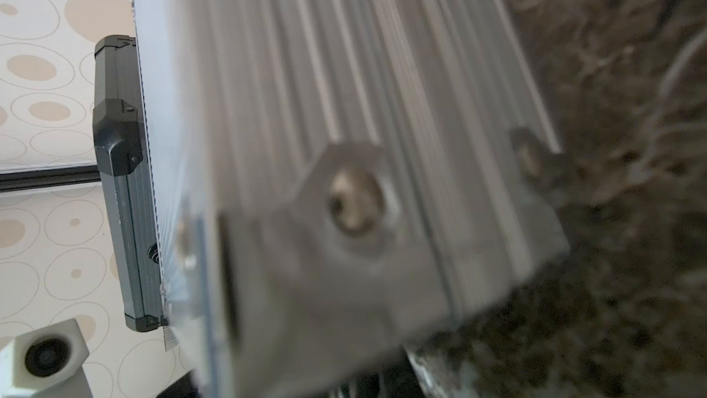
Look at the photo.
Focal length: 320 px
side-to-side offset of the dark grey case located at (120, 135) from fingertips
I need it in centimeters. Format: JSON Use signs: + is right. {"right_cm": -20.8}
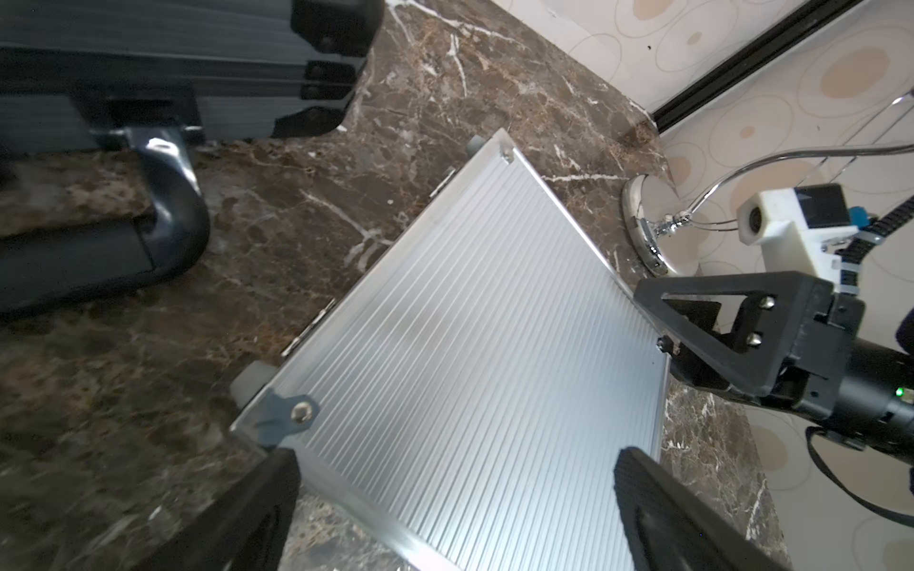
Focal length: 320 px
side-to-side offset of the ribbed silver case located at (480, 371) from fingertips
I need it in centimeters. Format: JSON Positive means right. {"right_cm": 1.5}
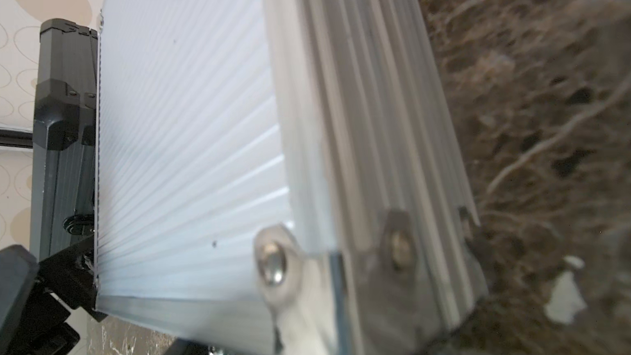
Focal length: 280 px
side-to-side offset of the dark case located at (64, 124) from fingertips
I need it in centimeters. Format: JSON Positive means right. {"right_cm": -22.4}
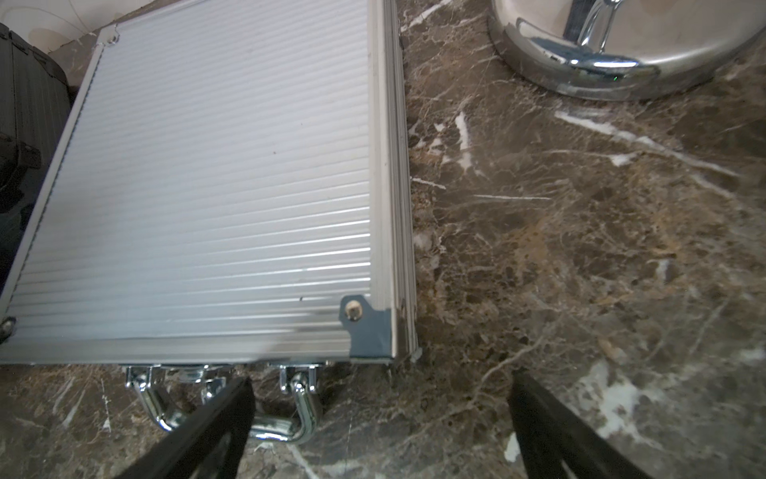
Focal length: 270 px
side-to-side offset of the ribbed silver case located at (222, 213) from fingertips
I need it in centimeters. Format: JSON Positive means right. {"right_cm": -7.0}
